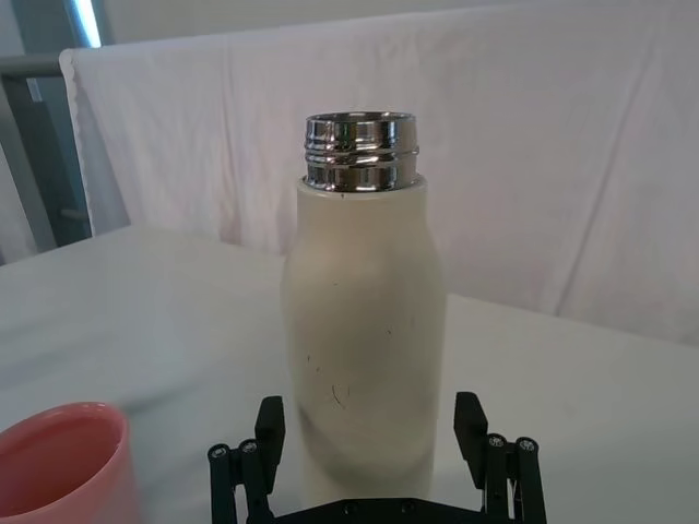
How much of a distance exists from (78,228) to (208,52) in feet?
2.38

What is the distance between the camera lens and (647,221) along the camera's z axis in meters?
0.42

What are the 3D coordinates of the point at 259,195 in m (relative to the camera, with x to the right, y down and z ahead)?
(-0.149, -0.117, 0.688)

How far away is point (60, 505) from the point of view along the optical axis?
171 mm

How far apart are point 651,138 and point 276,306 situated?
0.41 meters

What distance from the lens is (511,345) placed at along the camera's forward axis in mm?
411

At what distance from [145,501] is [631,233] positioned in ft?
1.58

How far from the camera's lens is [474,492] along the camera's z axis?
0.27m

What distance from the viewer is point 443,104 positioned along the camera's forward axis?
49.0 cm

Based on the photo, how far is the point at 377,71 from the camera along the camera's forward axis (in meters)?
0.52

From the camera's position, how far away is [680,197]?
1.329ft

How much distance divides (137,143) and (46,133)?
0.43 metres

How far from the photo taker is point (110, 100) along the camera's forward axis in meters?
0.78

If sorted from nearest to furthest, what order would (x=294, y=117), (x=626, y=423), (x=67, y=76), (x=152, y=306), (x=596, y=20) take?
1. (x=626, y=423)
2. (x=596, y=20)
3. (x=152, y=306)
4. (x=294, y=117)
5. (x=67, y=76)

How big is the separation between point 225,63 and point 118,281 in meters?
0.35

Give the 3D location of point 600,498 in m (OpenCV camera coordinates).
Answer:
(0.150, 0.140, 0.259)

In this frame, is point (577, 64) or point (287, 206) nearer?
point (577, 64)

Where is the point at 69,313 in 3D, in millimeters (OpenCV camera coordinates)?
(-321, 51, 483)

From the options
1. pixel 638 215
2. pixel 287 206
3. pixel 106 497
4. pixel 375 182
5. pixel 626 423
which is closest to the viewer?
pixel 375 182

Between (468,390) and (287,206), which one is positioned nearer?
(468,390)

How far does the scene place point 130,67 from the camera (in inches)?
28.56

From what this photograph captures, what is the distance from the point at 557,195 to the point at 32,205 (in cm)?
119.4

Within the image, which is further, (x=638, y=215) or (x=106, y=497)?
(x=638, y=215)
